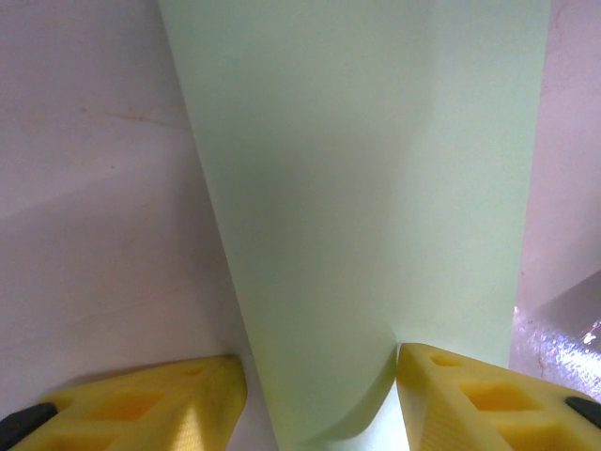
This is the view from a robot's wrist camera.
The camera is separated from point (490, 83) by 8.6 centimetres.
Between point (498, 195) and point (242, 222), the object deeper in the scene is point (498, 195).
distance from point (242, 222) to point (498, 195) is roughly 7.1 centimetres
